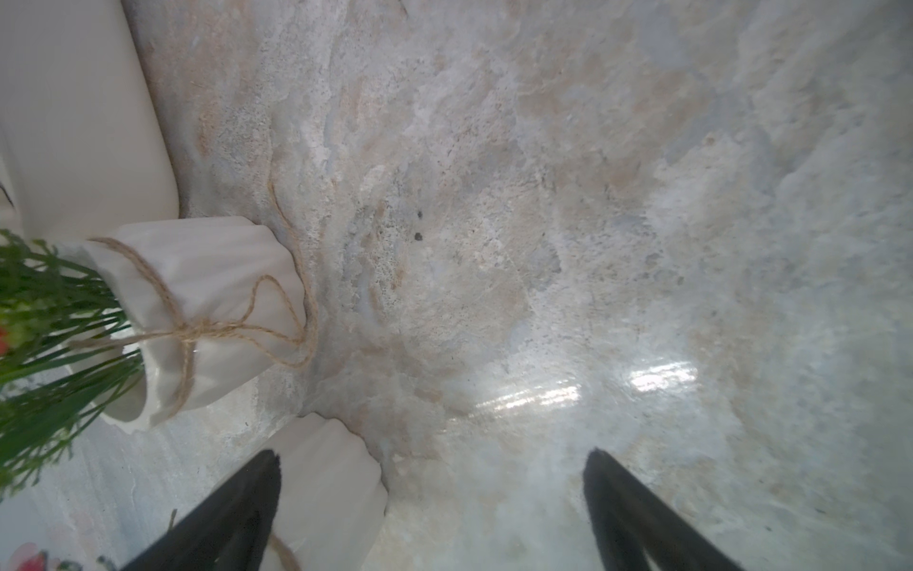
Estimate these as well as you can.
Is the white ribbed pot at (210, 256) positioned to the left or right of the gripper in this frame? left
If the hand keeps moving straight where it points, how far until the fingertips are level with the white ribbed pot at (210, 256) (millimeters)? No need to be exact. 90
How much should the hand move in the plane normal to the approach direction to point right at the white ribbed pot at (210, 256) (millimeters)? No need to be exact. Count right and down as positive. [-118, -27]
